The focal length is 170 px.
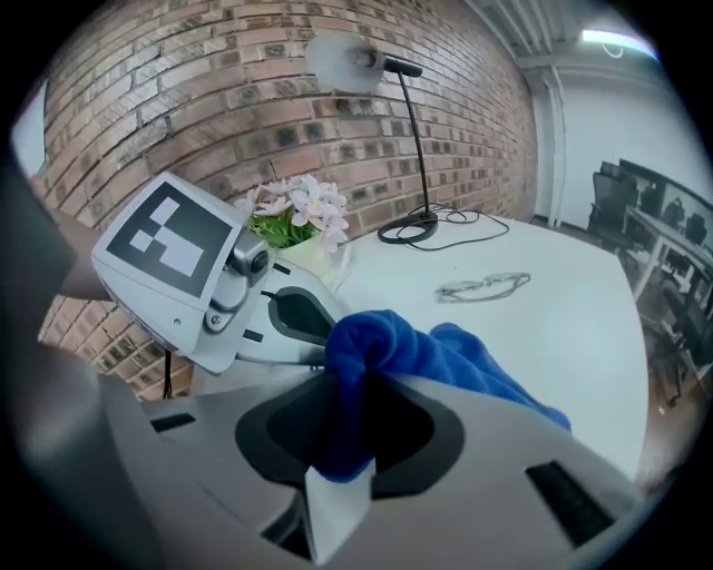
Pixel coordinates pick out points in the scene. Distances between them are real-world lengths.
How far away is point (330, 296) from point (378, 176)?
423 millimetres

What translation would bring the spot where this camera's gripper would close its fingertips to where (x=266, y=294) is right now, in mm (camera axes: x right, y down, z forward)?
(-63, -44, 17)

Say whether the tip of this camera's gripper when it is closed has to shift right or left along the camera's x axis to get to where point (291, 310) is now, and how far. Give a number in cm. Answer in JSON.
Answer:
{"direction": "left", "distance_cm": 5.0}

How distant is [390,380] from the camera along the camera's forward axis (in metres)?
0.087

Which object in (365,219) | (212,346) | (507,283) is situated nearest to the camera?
(212,346)

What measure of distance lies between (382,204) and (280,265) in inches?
16.70

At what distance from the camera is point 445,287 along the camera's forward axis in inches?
8.70

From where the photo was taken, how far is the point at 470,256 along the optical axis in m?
0.270

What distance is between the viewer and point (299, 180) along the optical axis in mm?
260

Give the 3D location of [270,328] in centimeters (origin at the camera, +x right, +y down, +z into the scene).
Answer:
(-6.2, 3.3, 11.2)

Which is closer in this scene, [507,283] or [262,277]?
[262,277]

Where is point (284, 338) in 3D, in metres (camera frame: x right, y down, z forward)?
(-0.052, 0.042, 0.116)

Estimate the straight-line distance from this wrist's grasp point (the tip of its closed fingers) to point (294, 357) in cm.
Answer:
3.9

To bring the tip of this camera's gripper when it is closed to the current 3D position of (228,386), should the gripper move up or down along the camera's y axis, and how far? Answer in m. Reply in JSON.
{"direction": "down", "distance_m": 0.075}

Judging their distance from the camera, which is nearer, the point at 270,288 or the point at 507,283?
the point at 270,288

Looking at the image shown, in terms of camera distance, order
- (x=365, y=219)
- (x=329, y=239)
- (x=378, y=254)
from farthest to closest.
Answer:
1. (x=365, y=219)
2. (x=378, y=254)
3. (x=329, y=239)

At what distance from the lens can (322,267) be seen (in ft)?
1.022

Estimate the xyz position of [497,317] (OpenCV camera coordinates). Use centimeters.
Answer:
(16.5, 4.0, 15.7)

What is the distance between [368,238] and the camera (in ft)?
1.453

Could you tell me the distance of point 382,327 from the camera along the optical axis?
0.340ft

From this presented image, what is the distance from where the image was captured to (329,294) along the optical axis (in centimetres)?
16.4

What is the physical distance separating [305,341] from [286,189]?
0.272 m

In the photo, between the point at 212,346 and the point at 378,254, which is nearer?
the point at 212,346

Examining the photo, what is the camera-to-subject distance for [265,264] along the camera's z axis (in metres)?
0.115

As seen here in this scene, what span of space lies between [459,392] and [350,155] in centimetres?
48.8

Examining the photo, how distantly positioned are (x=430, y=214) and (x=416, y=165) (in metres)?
0.190

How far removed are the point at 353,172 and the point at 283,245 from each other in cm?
27.2
